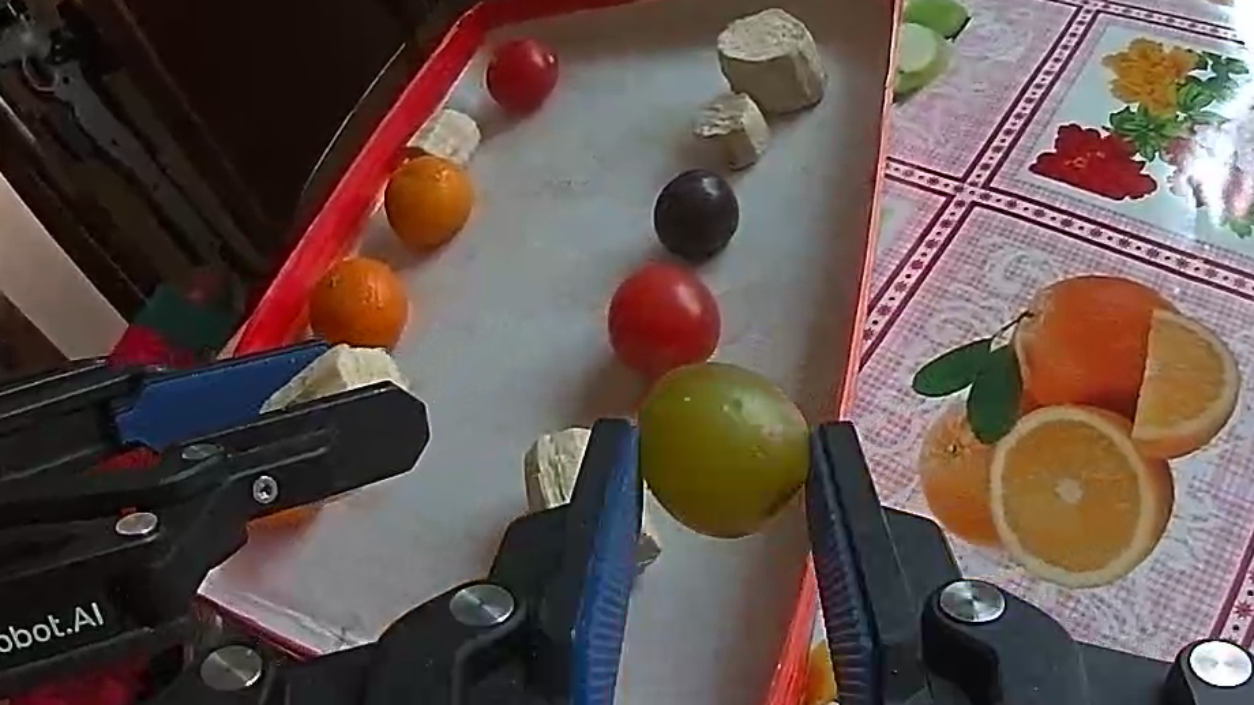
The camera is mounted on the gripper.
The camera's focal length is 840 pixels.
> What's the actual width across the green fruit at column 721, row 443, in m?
0.026m
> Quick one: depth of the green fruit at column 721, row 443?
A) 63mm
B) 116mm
B
